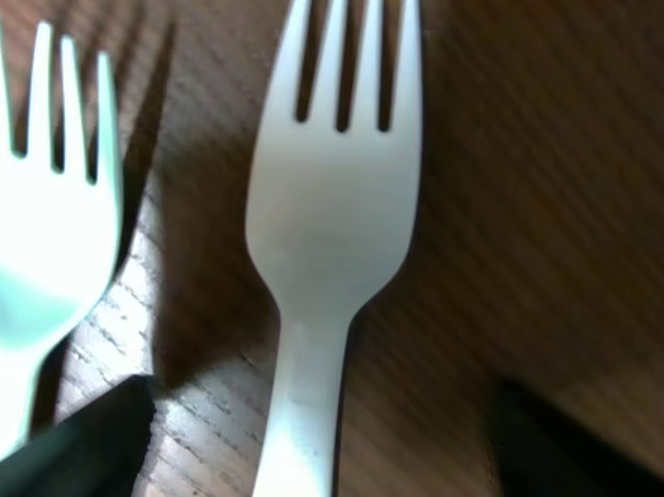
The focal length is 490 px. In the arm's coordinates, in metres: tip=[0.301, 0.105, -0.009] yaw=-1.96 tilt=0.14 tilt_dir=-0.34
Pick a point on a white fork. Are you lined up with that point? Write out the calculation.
White fork: at (333, 189)
Going straight down, the gripper lands at: (311, 399)
Gap right in the picture: about 0.002 m
Gap up in the picture: about 0.044 m
Picture right, in the arm's axes = (cos(yaw), sin(yaw)) = (cos(-1.96), sin(-1.96)) = (-0.379, -0.925)
Picture up, in the arm's axes = (-sin(yaw), cos(yaw)) = (0.925, -0.379)
Move = gap right * picture right + gap up * picture up = 0.002 * (-0.379, -0.925) + 0.044 * (0.925, -0.379) = (0.040, -0.019) m
New position = tip + move = (0.301, 0.105) + (0.040, -0.019) = (0.341, 0.086) m
Length of the move = sqrt(0.040^2 + (-0.019)^2) = 0.044 m
Lined up (within 0.02 m)? 0.044 >= 0.02, so no
